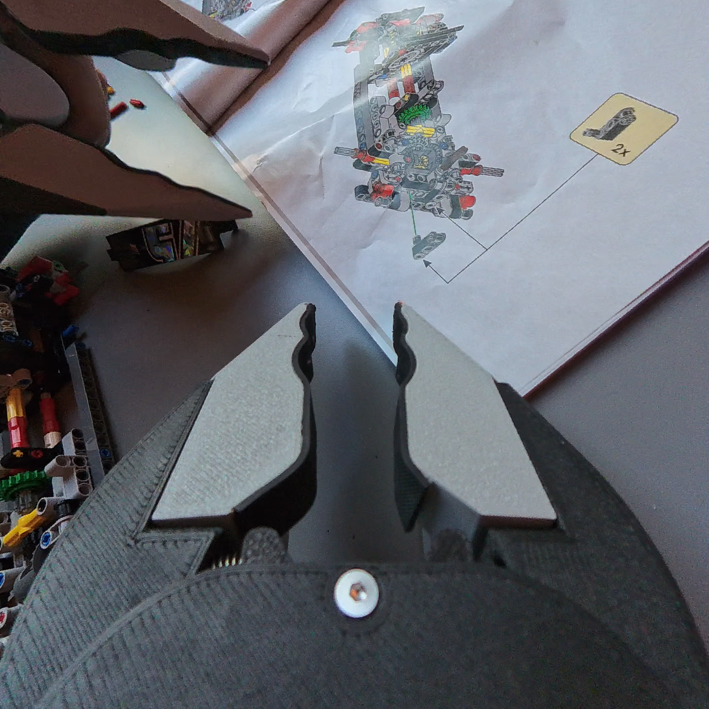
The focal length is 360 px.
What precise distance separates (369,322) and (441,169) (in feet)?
0.26

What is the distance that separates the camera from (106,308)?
0.790 feet

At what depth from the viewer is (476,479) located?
71mm

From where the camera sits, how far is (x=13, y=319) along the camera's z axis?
0.725ft

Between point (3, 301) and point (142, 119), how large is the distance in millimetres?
177

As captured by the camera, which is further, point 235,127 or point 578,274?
point 235,127

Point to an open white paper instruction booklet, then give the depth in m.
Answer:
(532, 49), 0.161 m

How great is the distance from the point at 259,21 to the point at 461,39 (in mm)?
127

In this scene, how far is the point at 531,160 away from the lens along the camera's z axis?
0.488ft

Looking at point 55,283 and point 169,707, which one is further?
point 55,283

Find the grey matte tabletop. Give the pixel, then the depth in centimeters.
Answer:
(673,496), 10.9 centimeters

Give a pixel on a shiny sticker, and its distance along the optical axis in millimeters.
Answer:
[165, 244], 216 millimeters

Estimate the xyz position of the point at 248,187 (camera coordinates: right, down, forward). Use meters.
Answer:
(-0.061, -0.098, 0.212)

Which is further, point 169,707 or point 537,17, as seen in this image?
point 537,17

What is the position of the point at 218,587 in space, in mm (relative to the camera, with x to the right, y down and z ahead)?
(-19, 32, 51)

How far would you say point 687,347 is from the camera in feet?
0.38

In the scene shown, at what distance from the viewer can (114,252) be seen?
232 mm

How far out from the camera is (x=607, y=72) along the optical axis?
0.14 meters

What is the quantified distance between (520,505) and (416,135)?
0.17 meters

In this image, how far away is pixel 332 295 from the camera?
6.89 inches
